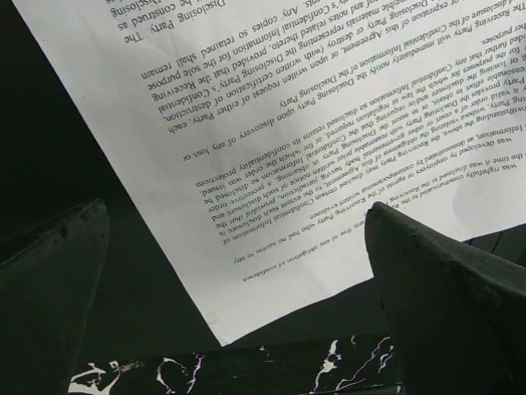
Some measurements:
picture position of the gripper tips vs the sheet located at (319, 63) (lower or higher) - Lower.
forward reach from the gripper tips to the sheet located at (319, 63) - 0.05 meters.
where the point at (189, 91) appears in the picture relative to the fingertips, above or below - Above.
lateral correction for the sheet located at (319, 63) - Right by 0.03 meters.
